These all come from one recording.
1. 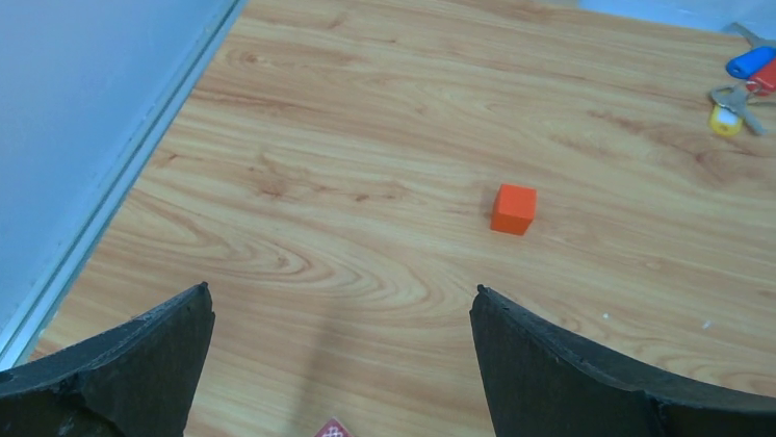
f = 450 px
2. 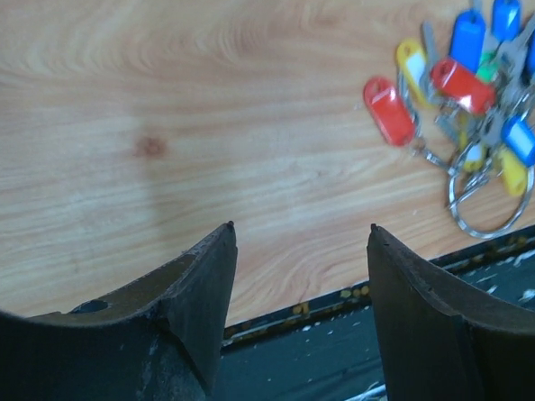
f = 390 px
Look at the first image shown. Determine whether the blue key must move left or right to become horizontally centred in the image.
left

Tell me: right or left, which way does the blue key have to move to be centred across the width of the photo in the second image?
left

